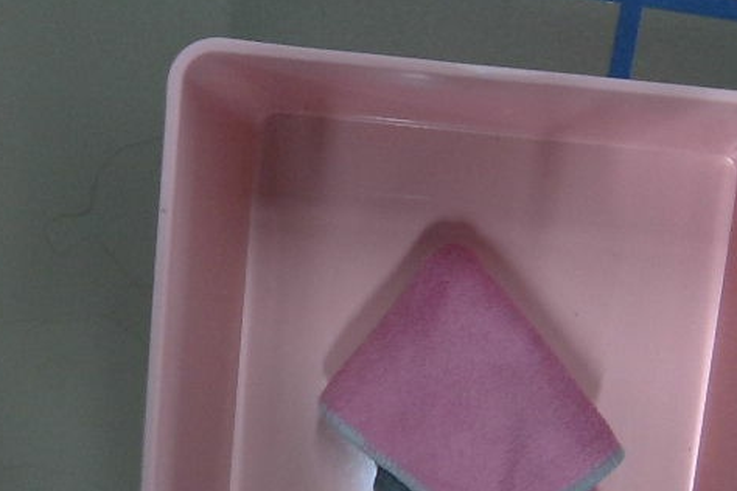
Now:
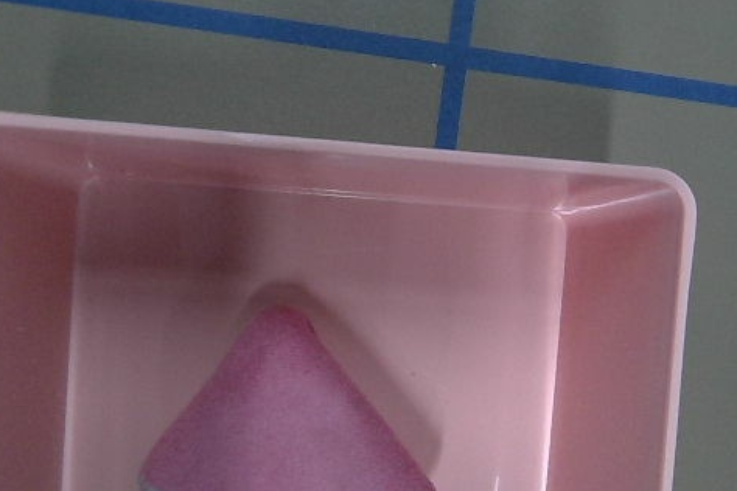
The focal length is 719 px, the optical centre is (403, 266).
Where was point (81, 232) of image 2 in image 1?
[258, 167]
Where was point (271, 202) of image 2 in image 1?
[442, 141]
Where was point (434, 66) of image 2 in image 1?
[610, 3]
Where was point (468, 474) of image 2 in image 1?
[626, 415]
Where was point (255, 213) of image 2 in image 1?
[427, 151]
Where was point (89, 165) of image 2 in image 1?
[275, 99]
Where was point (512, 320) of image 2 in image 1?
[677, 264]
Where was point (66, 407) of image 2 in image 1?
[239, 338]
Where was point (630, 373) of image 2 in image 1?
out of view
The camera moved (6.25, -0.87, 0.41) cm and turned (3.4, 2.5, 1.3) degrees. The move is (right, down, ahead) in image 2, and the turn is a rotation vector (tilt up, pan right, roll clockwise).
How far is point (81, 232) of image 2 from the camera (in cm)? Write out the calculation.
Match in image 1: (258, 167)
Lens distortion: small
Without the rotation = (258, 167) rotated by (-3.4, -2.5, -1.3) degrees = (224, 213)
Disparity in x = 224 - 81 = 143 px
Pixels from centre = 224 - 403 = -179 px
Depth = (focal length * move right - pixels from centre * move ahead) / disparity = (719 * 6.25 - (-179) * 0.41) / 143 = (4493.75 - (-73.39)) / 143 = 4567.14 / 143 = 31.9 cm
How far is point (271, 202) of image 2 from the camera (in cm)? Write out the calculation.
Match in image 1: (442, 141)
Lens distortion: small
Without the rotation = (442, 141) rotated by (-3.4, -2.5, -1.3) degrees = (408, 184)
Disparity in x = 408 - 271 = 137 px
Pixels from centre = 408 - 403 = 5 px
Depth = (focal length * move right - pixels from centre * move ahead) / disparity = (719 * 6.25 - 5 * 0.41) / 137 = (4493.75 - 2.05) / 137 = 4491.7 / 137 = 32.8 cm
